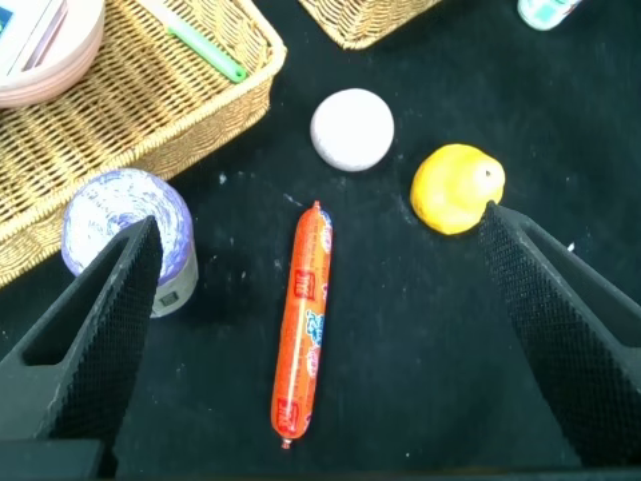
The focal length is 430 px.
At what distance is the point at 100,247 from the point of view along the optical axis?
193 millimetres

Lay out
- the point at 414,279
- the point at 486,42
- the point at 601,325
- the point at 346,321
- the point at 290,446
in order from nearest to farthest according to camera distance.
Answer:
1. the point at 601,325
2. the point at 290,446
3. the point at 346,321
4. the point at 414,279
5. the point at 486,42

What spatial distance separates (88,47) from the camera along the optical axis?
280 millimetres

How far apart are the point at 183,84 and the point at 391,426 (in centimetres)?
31.7

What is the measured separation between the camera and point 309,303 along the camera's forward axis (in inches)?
12.06

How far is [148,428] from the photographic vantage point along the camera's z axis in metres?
0.28

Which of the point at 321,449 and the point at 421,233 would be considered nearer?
the point at 321,449

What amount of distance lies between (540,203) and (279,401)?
306mm

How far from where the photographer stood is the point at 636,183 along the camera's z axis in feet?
1.52

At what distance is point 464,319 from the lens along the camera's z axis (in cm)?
36.8

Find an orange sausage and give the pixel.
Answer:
(305, 321)

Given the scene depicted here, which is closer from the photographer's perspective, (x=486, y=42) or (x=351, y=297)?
(x=351, y=297)

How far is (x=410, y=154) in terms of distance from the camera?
1.311 feet

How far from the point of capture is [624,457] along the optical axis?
0.268 feet

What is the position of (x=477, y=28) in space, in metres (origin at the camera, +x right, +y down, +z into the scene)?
(0.164, -0.223, 0.466)

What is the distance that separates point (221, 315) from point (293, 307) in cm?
5.5

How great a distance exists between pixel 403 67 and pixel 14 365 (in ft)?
1.39

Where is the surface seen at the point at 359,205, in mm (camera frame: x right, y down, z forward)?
(33, -30, 371)
